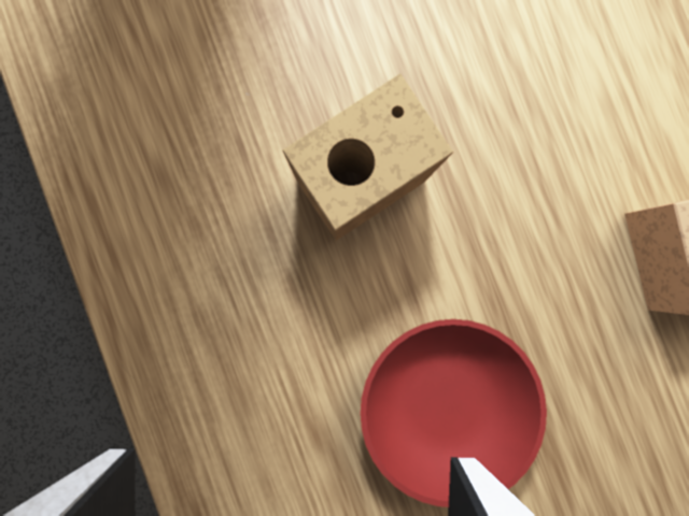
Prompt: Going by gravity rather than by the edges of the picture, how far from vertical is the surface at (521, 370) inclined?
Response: About 31°.

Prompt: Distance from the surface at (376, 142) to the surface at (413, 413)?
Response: About 15 cm.

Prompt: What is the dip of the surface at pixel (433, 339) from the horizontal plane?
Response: About 47°.

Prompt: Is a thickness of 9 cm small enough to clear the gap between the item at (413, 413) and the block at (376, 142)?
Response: No.

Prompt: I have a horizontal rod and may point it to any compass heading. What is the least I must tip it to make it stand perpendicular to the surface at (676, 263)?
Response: About 0°.

